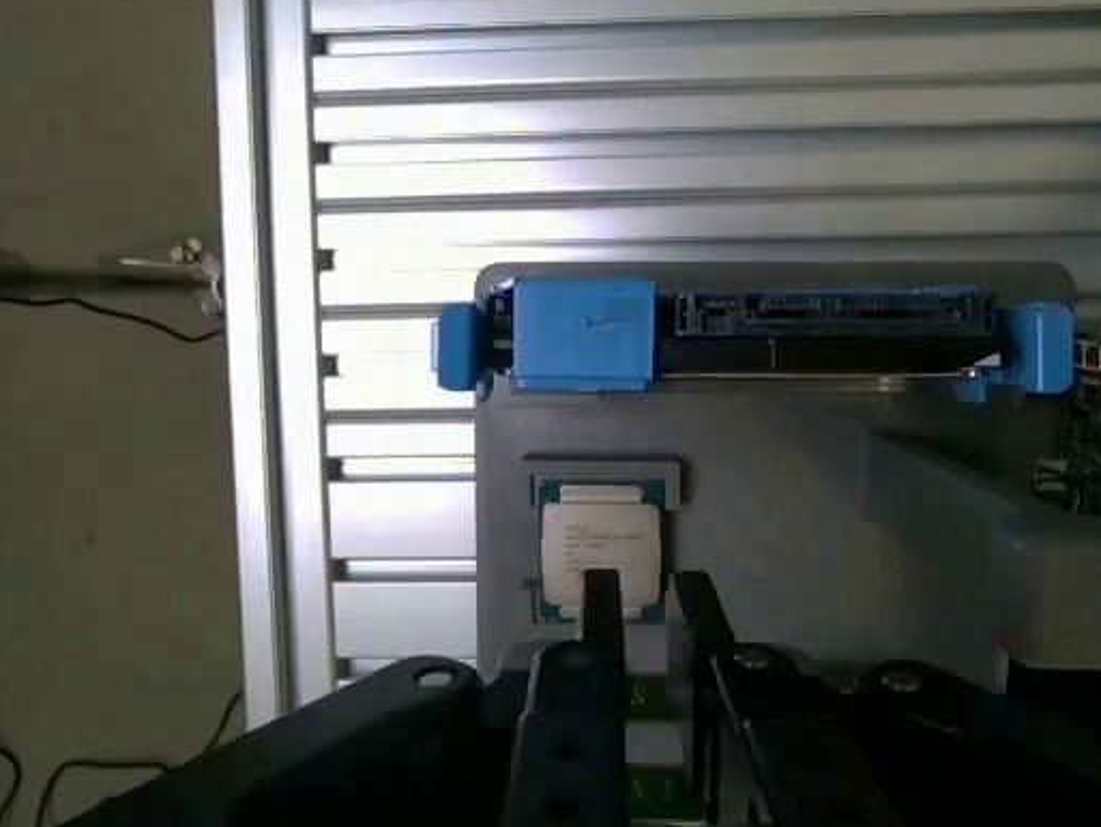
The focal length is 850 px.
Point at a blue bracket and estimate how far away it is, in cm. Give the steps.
Position in the image: (1039, 329)
Opposite edges: (1015, 308), (1015, 385)
Apparent size = 385 - 308 = 77 px
Physical size ≈ 1.4 cm
Distance = focal length × physical size / apparent size = 850 × 1.4 / 77 = 15.5 cm
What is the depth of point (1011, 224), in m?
0.31
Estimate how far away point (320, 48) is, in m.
0.32
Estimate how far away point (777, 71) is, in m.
0.30
